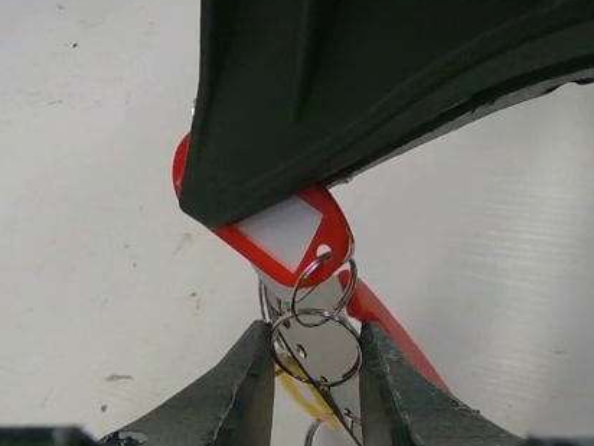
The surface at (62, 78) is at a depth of 47.8cm.
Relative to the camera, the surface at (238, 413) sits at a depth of 8.5cm.
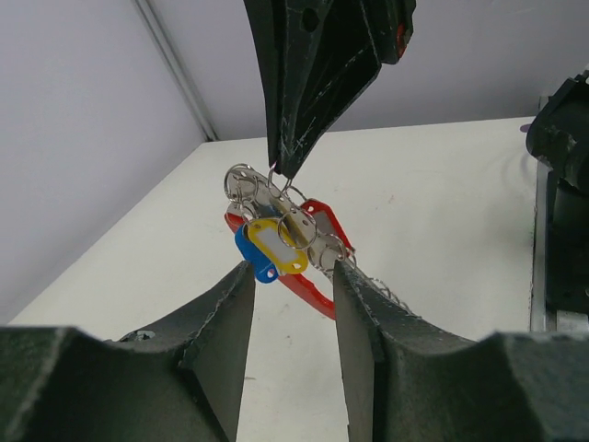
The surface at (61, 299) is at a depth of 57.6cm.
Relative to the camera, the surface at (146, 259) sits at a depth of 58.3cm.
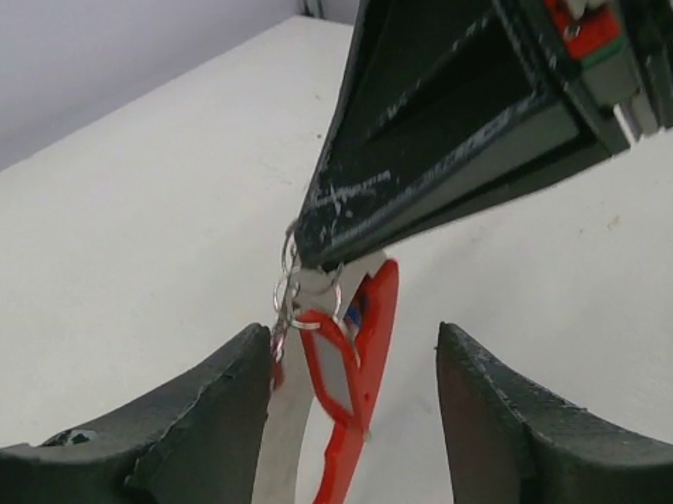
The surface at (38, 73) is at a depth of 59.2cm.
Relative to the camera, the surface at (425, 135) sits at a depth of 12.6cm.
